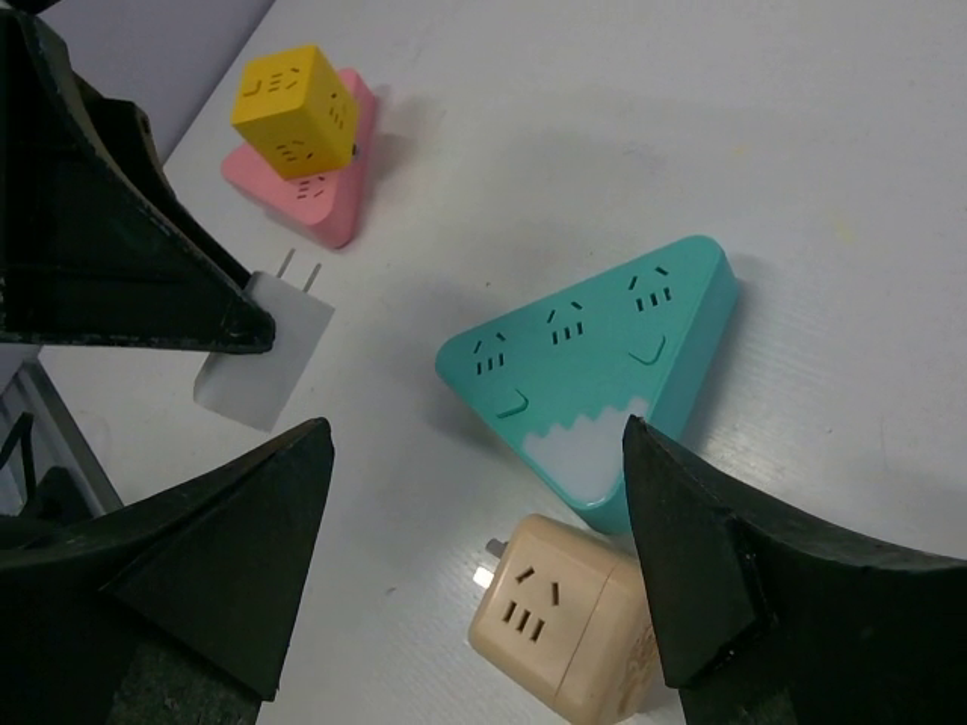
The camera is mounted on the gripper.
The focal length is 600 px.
Q1. Which one's nearer to the gripper jaws — the teal power strip at x=620, y=346 or the white plug adapter at x=562, y=620? Tell me briefly.
A1. The nearer one: the white plug adapter.

